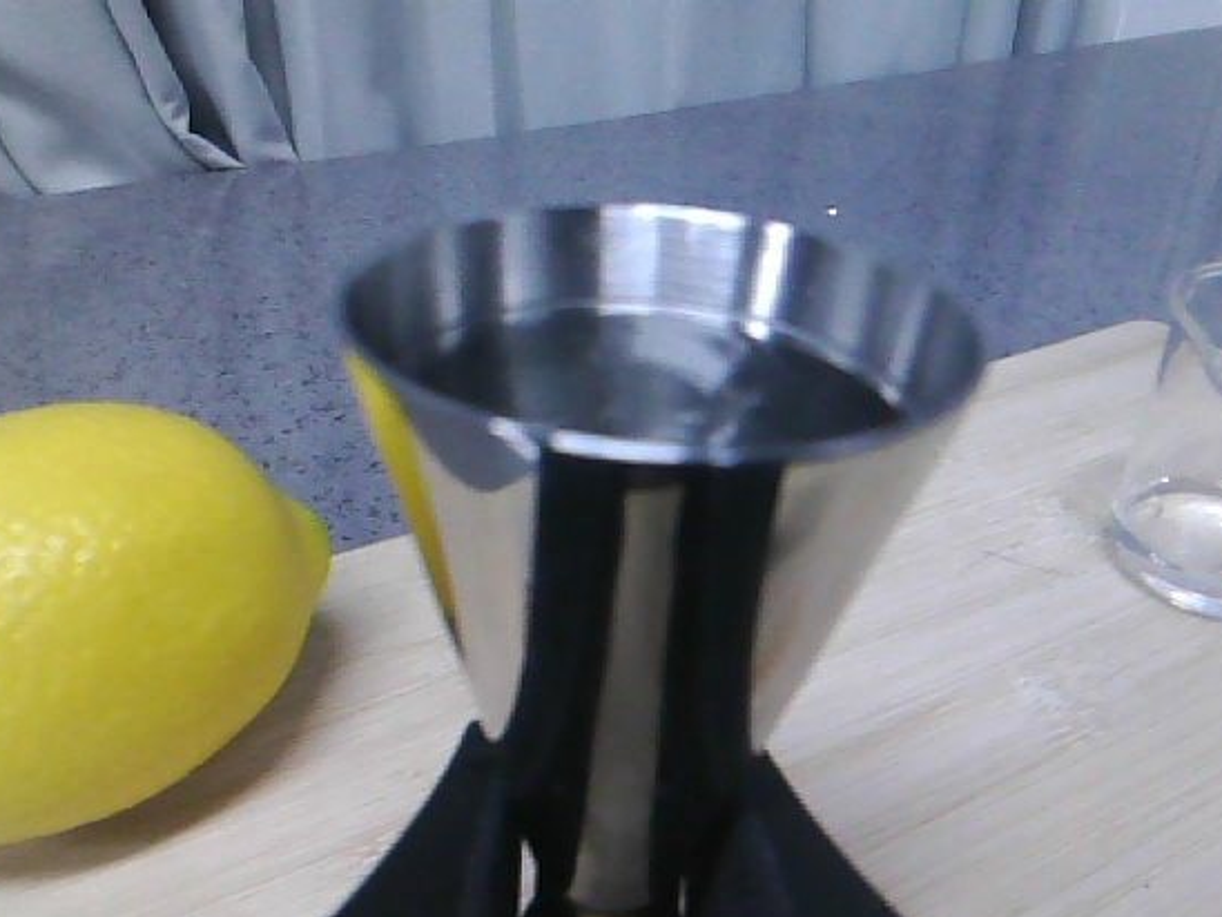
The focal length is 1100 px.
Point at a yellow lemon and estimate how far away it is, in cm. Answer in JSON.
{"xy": [90, 614], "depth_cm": 15.5}
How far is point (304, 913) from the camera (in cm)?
17.2
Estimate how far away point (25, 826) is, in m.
0.163
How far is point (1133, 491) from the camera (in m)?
0.255
